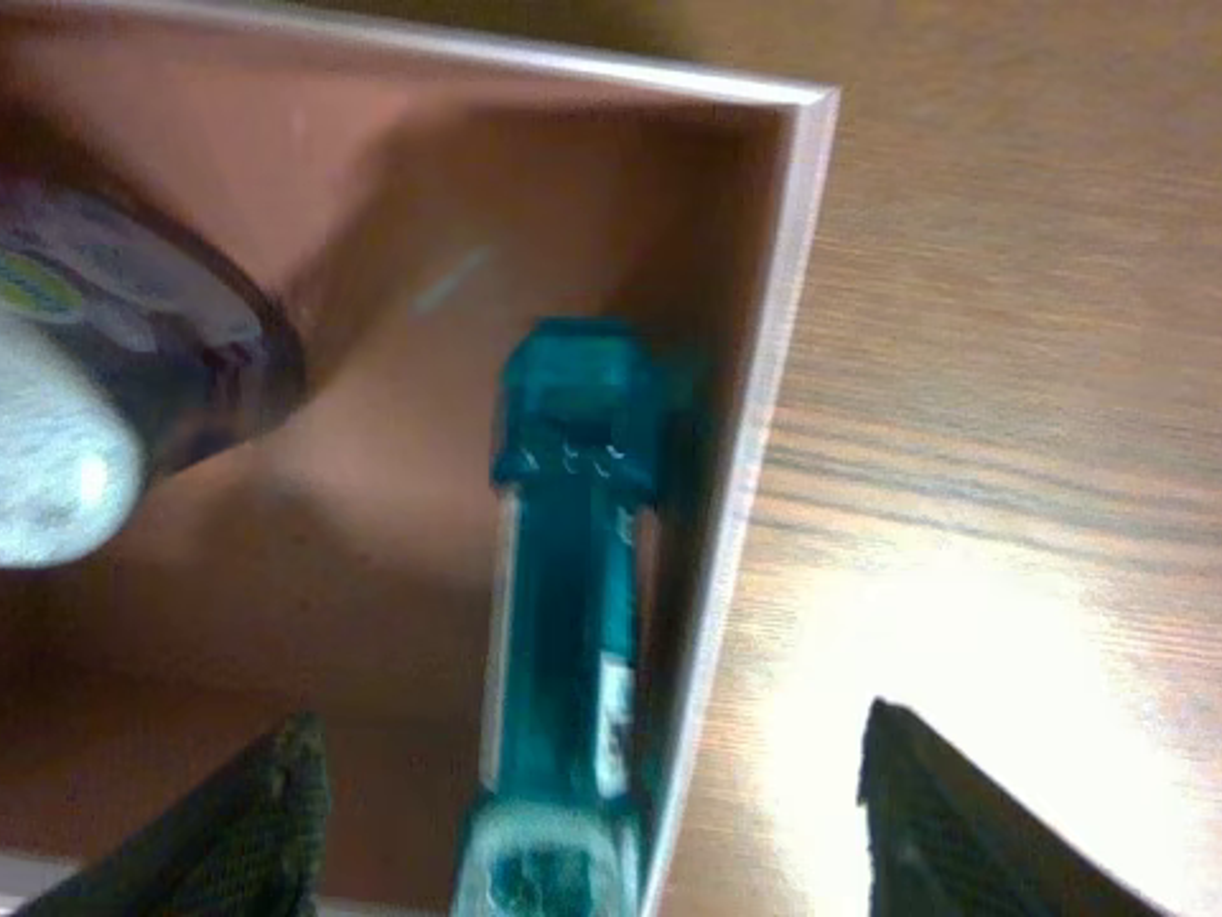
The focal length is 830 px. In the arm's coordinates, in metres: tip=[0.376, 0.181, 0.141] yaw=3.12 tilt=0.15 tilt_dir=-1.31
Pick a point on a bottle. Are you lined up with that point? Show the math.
Bottle: pixel (19, 357)
Spot straight below the gripper: (578, 543)
Gap right in the picture ≈ -0.094 m
Gap up in the picture ≈ 0.037 m
Picture right, in the arm's axes = (cos(yaw), sin(yaw)) = (cos(3.12), sin(3.12)) = (-1.000, 0.022)
Picture up, in the arm's axes = (-sin(yaw), cos(yaw)) = (-0.022, -1.000)
Move = gap right × picture right + gap up × picture up = -0.094 × (-1.000, 0.022) + 0.037 × (-0.022, -1.000) = (0.093, -0.039) m
New position = tip + move = (0.376, 0.181) + (0.093, -0.039) = (0.469, 0.142) m
Length of the move = √(0.093² + (-0.039)²) = 0.101 m
Lined up (within 0.02 m)? 0.101 ≥ 0.02, so no
